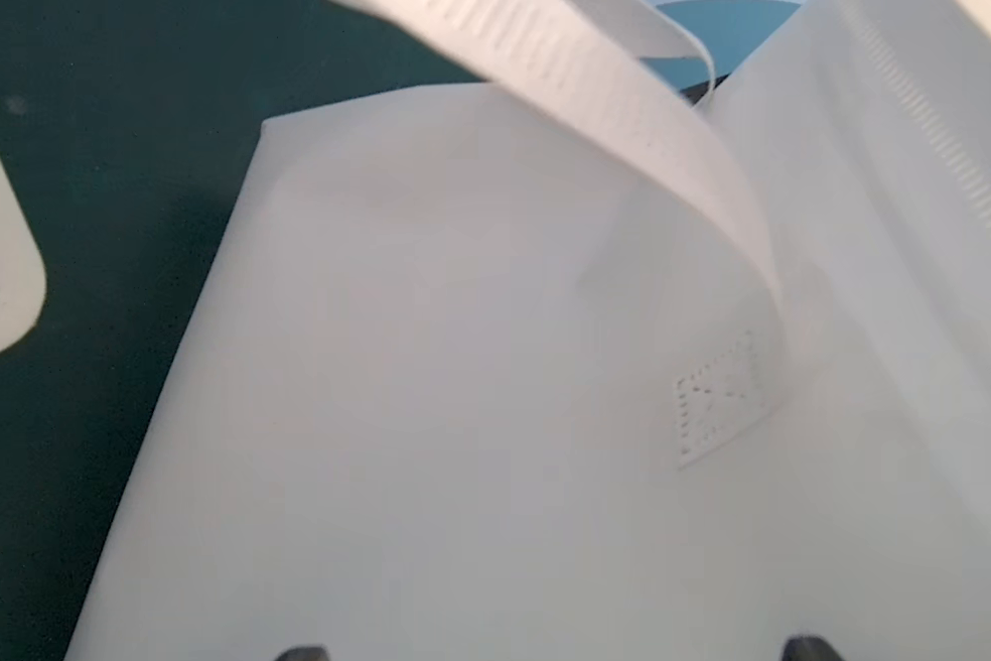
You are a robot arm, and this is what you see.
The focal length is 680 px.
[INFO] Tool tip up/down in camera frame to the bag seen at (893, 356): up
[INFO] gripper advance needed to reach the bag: 4 cm
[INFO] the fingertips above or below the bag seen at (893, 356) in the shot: below
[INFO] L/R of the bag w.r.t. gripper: right
